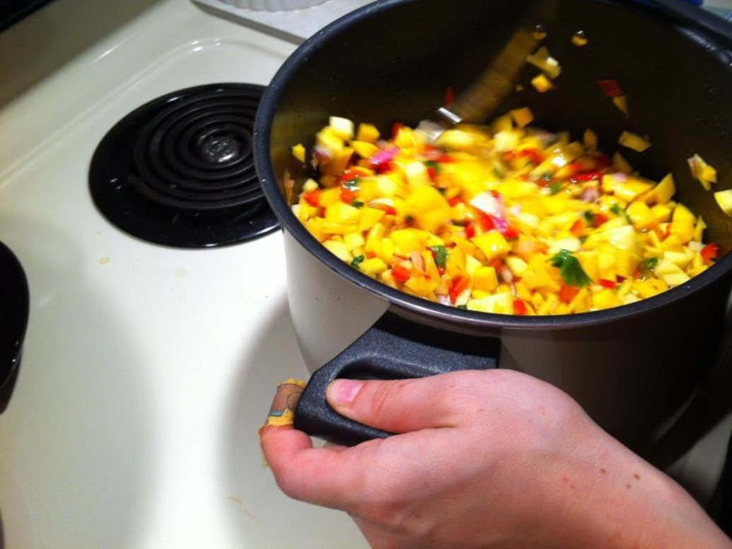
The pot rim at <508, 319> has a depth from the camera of 45.1 centimeters.
